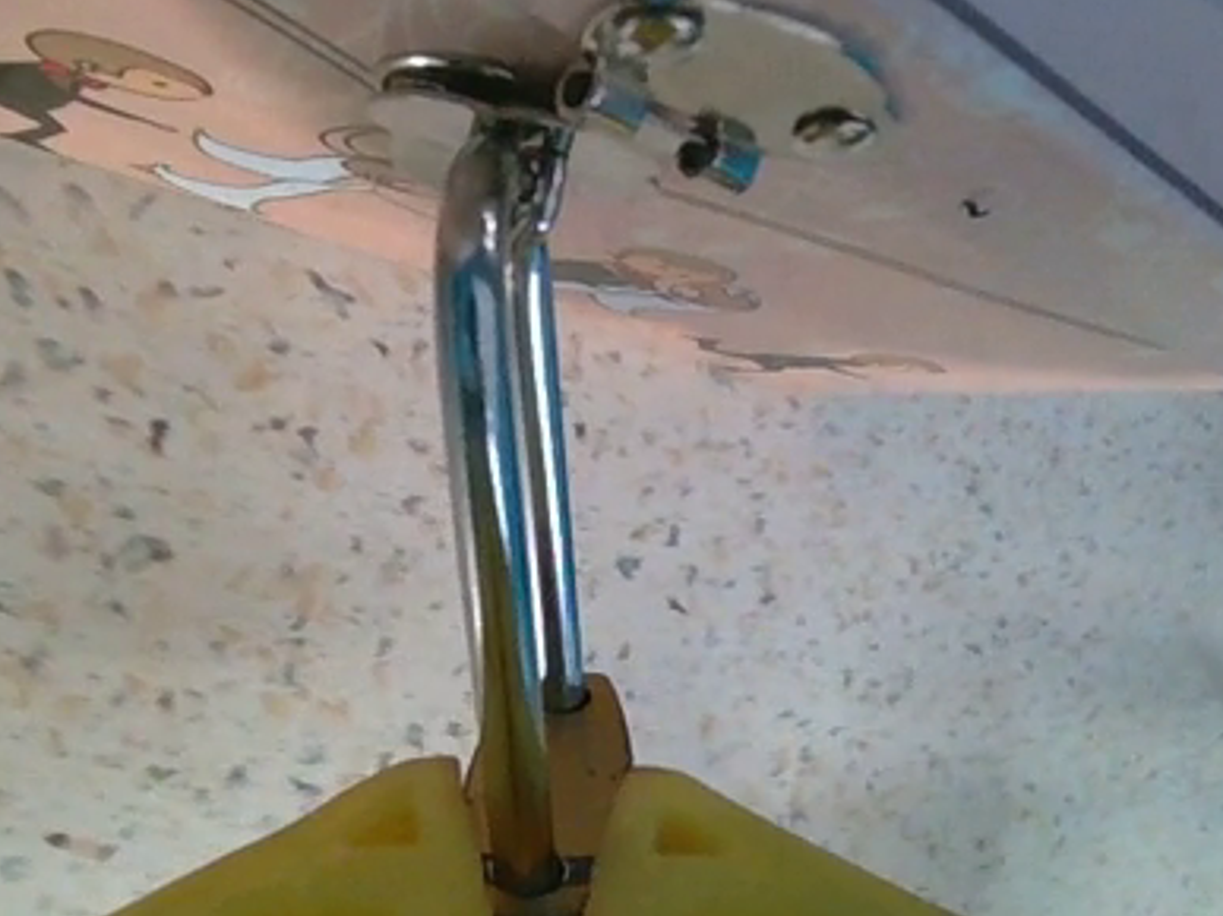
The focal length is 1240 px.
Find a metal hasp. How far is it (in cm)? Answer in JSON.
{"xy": [500, 200], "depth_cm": 8.0}
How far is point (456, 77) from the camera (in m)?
0.080
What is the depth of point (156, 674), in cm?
12.6
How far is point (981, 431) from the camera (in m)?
0.236
